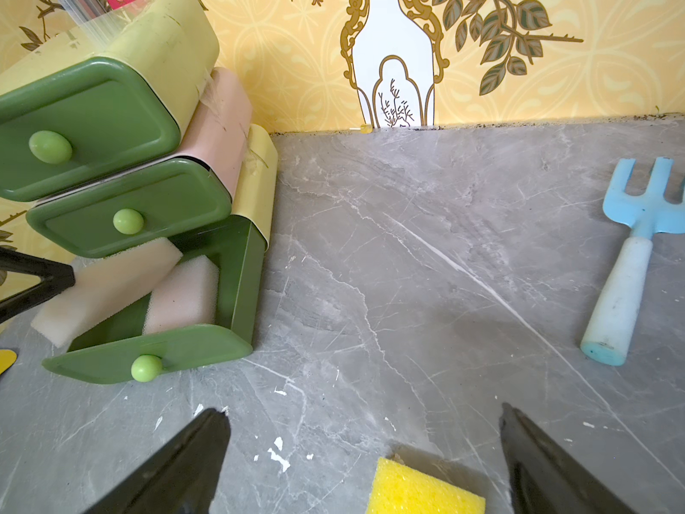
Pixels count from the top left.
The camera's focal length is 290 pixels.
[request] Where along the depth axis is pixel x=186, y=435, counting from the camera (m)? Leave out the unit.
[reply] 0.081
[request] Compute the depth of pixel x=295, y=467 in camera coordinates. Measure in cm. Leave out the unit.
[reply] 23.3
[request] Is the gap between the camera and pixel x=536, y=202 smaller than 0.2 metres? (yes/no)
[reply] no
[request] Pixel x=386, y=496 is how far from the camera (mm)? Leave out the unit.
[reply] 188
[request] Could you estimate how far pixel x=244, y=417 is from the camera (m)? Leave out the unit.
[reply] 0.268
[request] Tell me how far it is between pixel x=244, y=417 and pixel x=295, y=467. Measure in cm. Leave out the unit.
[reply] 6.6
